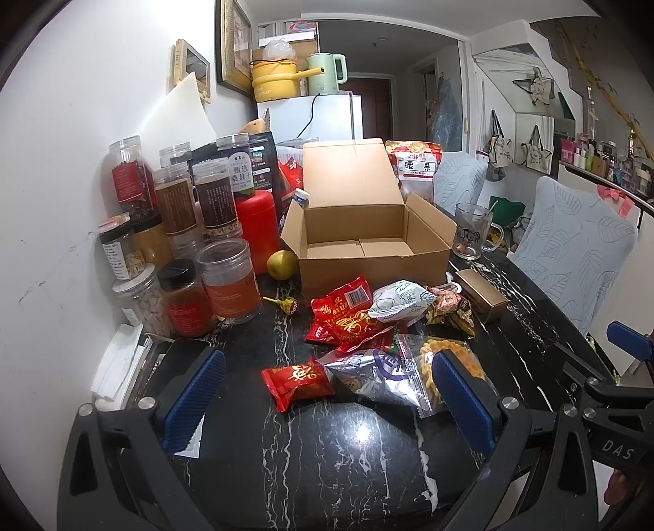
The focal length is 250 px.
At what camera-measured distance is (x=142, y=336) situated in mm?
292

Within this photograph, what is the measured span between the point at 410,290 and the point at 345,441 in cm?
19.4

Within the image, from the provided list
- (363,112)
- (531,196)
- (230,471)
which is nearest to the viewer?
(230,471)

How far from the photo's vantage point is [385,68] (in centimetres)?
262.4

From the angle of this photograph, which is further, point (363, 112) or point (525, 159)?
point (363, 112)

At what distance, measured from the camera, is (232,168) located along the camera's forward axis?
0.375 meters

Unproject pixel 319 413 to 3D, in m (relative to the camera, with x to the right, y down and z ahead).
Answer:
(-0.007, 0.148, 0.241)

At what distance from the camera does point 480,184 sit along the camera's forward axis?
69.6 cm

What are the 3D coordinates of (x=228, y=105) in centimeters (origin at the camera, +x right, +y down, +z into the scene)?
(-40.4, -71.3, 81.2)

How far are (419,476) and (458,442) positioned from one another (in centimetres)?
5.5

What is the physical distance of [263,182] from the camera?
52.4 cm

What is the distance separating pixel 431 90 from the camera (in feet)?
7.528

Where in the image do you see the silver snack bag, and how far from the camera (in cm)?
(368,374), 24.3 cm

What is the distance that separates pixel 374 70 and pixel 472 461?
4221 millimetres

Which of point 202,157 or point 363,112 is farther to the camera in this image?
point 363,112

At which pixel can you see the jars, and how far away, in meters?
(229,282), 0.333 meters

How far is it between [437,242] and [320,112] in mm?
986

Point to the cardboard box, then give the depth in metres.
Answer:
[368,249], 0.542 metres

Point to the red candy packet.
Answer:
(296, 382)

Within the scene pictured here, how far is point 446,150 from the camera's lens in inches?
75.79

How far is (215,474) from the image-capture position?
17.4 cm
